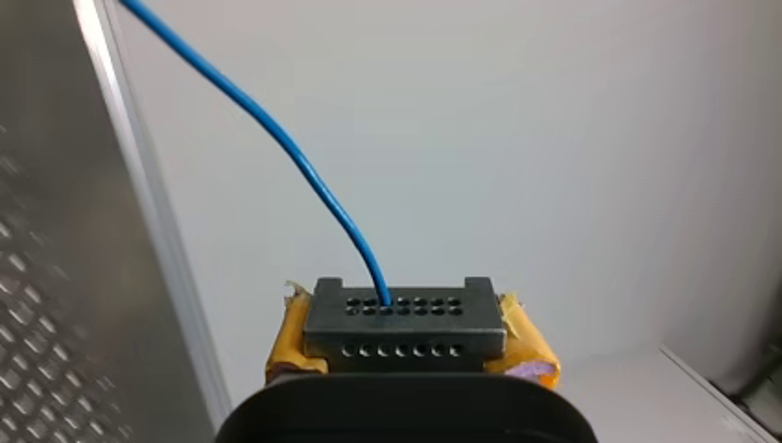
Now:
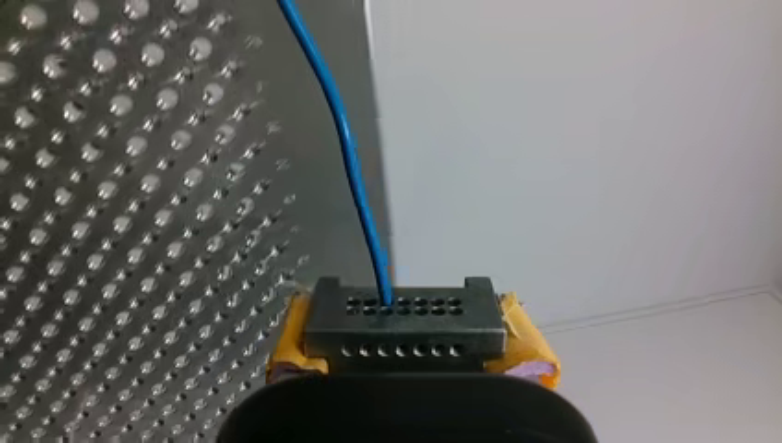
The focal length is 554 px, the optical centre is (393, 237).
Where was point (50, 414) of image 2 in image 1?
out of view
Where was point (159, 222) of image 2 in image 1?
out of view
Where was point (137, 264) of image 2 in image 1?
out of view
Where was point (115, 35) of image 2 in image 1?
out of view
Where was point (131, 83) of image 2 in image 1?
out of view
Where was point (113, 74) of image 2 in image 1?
out of view
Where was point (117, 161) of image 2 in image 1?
out of view
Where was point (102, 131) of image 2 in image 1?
out of view
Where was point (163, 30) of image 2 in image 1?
out of view
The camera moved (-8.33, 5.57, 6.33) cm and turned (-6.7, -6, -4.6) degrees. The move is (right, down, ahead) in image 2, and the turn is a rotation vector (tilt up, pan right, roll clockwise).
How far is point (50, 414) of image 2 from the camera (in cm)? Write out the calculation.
Same point in image 1: out of view, so can't triangulate
Depth by eye ≈ 33.9 cm
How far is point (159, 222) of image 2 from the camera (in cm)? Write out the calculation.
Same point in image 1: out of view, so can't triangulate
Depth by eye ≈ 27.8 cm
